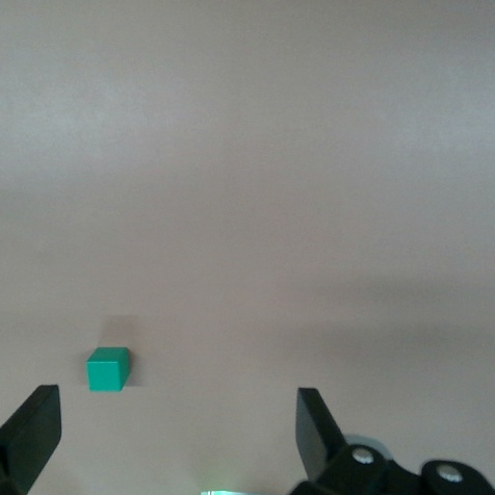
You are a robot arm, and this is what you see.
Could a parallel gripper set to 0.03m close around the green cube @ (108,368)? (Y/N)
N
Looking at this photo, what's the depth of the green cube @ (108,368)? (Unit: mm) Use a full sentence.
In camera coordinates, the green cube @ (108,368) has a depth of 587mm.
